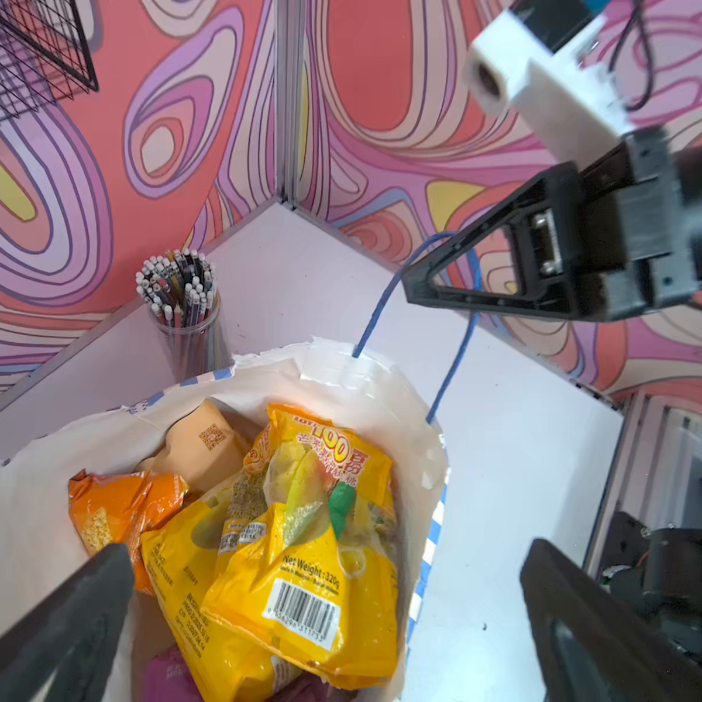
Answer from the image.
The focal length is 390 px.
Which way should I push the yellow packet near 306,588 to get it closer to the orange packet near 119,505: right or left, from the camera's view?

Left.

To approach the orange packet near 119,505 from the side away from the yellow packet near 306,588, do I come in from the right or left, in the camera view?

Left.

